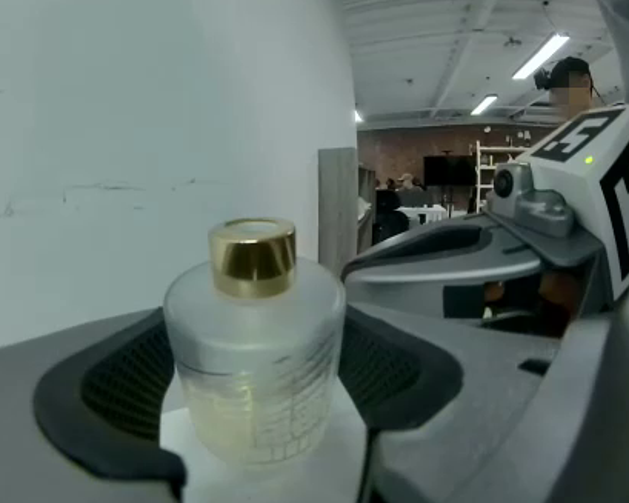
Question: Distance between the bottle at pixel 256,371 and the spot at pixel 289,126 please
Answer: ~60.2 cm

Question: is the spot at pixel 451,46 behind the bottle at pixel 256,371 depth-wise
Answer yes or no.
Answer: yes

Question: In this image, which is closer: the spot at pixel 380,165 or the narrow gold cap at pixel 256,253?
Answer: the narrow gold cap at pixel 256,253

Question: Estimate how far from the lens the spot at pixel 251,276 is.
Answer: ~6.6 cm

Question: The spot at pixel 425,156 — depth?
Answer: ~505.5 cm

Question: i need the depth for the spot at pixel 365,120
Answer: ~483.9 cm

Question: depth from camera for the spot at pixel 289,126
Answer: ~54.7 cm

